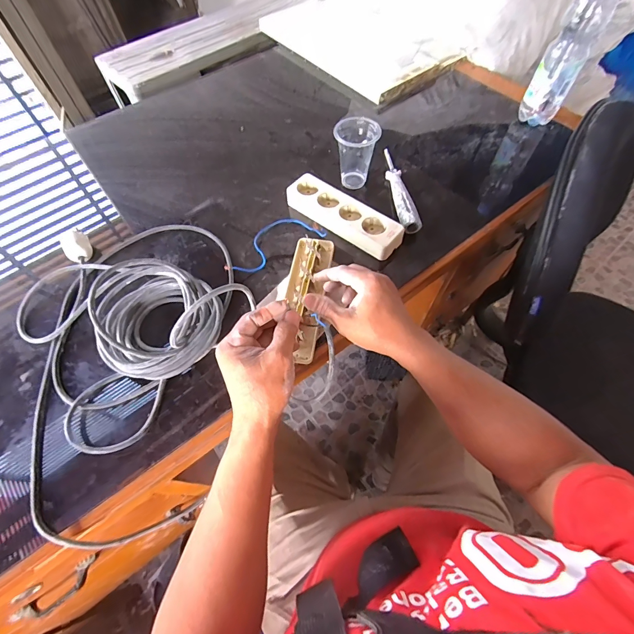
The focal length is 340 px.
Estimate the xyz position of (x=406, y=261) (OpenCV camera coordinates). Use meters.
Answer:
(0.138, -0.087, 0.528)

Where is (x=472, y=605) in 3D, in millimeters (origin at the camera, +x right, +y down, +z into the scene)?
(107, 197, 233)

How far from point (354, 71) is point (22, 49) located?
74.69 inches

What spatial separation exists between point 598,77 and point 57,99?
8.313 ft

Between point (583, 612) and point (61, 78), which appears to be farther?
point (61, 78)

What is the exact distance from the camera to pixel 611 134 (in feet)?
1.59

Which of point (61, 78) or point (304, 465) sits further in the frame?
point (61, 78)

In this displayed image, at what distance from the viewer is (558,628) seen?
0.20 metres

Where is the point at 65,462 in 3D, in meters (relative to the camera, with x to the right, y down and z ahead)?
(-0.292, 0.169, 0.396)

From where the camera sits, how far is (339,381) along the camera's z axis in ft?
4.04

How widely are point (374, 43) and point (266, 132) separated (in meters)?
0.42

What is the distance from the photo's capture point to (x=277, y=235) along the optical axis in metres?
0.55

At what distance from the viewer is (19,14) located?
1567 mm

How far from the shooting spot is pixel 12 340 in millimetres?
473

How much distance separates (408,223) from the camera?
0.53m

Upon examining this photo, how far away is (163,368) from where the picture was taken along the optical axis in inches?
16.17

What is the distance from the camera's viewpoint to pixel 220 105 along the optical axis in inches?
29.88

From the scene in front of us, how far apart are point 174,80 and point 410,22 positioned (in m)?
0.60

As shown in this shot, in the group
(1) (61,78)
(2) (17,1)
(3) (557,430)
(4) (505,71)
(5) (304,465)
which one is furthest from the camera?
(1) (61,78)

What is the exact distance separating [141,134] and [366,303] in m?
0.65

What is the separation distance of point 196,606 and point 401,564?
0.18 metres

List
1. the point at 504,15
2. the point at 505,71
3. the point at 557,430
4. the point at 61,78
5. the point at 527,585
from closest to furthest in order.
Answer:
the point at 527,585 < the point at 557,430 < the point at 504,15 < the point at 505,71 < the point at 61,78
